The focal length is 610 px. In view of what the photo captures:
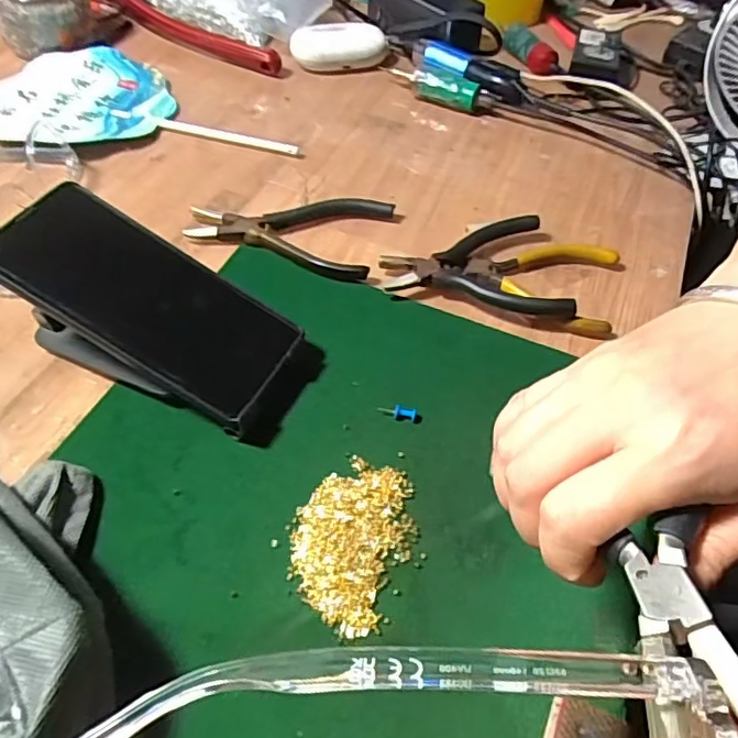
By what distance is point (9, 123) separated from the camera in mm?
527

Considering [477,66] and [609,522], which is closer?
[609,522]

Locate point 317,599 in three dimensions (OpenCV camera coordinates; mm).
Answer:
(-24, 110, 296)

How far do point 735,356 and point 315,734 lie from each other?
226mm

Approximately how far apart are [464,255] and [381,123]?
0.19 metres

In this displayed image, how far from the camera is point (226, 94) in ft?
1.87

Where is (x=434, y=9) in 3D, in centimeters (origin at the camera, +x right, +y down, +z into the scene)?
(6.4, -34.7, 58.3)

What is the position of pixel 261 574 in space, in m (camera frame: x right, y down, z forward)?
(-0.052, 0.101, 0.308)

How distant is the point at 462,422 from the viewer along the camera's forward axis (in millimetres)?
357

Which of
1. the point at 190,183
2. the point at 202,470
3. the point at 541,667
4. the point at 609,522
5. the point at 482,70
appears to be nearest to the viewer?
the point at 541,667

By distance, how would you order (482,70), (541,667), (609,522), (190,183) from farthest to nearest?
(482,70), (190,183), (609,522), (541,667)

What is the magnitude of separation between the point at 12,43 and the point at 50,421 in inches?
16.90

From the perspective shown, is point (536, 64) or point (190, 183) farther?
point (536, 64)

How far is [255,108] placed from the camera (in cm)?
55.2

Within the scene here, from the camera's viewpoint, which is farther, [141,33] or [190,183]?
[141,33]

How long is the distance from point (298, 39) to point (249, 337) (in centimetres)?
36.8

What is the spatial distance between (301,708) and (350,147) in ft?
1.37

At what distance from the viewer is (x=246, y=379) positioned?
1.143 ft

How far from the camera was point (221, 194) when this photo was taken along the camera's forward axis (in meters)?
0.48

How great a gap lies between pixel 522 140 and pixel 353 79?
176 mm

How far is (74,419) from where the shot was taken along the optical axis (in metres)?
0.36

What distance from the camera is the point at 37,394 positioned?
1.220 ft

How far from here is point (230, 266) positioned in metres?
0.43
